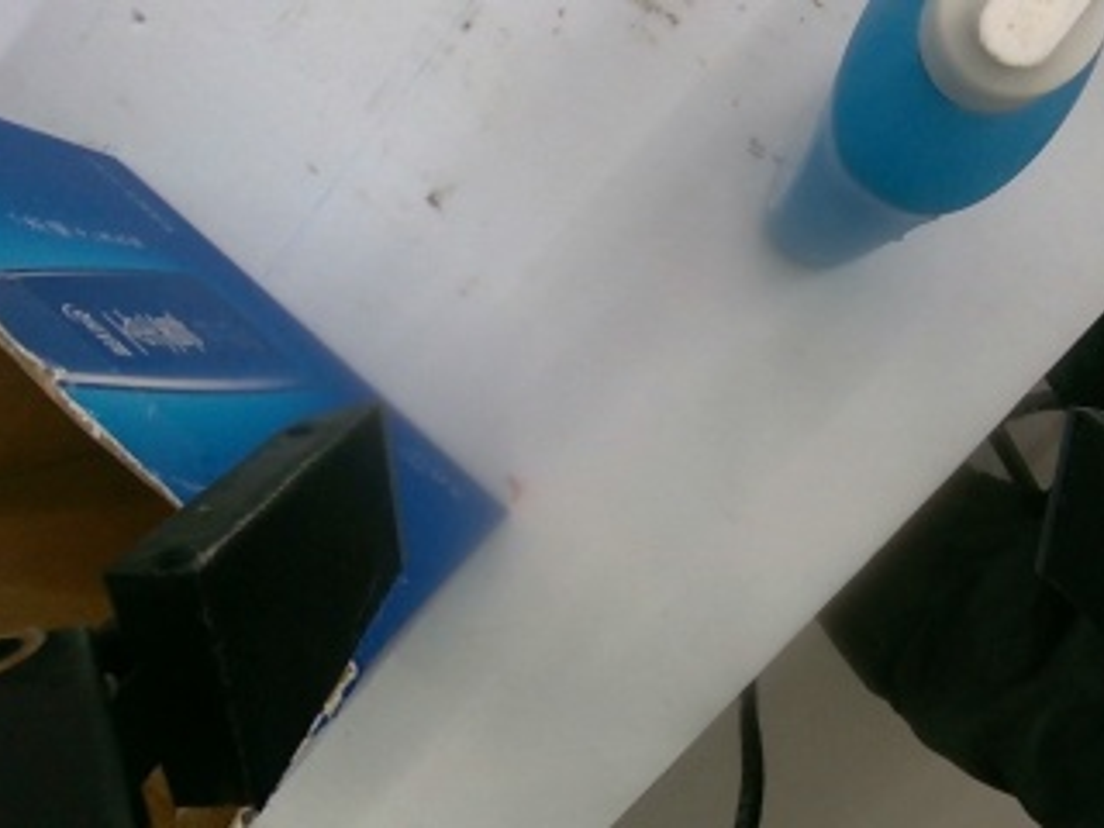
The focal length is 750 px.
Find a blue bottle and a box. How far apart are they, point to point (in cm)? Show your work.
Blue bottle: at (964, 74), depth ≈ 14.4 cm
Box: at (115, 363), depth ≈ 21.4 cm
Gap across the image ≈ 22.1 cm
Depth gap = 21.4 − 14.4 = 7.0 cm
Straight-line distance = √(gap across the image² + depth gap²) = √(22.1² + 7.0²) = 23.2 cm
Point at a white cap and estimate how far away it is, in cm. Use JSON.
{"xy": [1002, 46], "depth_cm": 13.4}
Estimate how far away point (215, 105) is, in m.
0.335
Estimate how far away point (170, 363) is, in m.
0.236
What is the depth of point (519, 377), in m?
0.344
